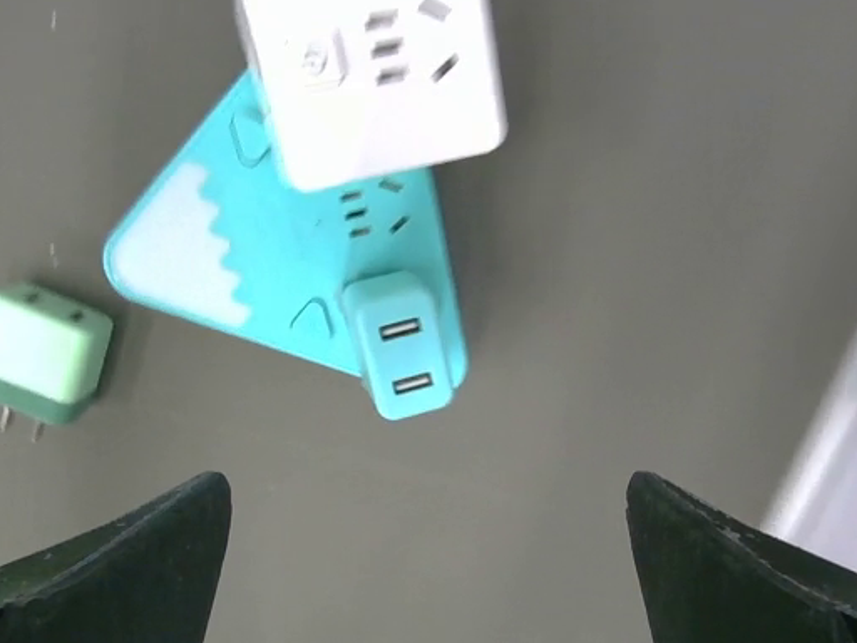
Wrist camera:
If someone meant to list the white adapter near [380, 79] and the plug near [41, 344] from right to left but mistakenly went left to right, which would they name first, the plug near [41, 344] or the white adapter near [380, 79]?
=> The plug.
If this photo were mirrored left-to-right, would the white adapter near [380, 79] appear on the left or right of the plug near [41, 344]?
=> Left.
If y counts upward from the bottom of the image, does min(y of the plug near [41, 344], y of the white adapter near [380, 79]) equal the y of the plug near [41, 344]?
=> Yes.
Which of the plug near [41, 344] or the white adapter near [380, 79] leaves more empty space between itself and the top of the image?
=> The plug.
